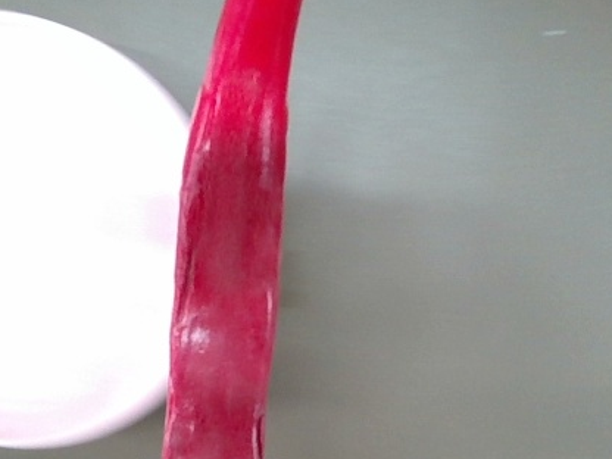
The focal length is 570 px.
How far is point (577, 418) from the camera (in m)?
0.303
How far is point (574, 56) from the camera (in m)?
0.265
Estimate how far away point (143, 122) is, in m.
0.253
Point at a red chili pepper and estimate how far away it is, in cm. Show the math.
Location: (233, 174)
Edge pixels: (177, 261), (278, 270)
Apparent span = sqrt((278 - 177)**2 + (270 - 261)**2) = 101 px
Real span ~ 2.2 cm
Distance = focal length * real span / apparent span = 570 * 2.2 / 101 = 12.4 cm
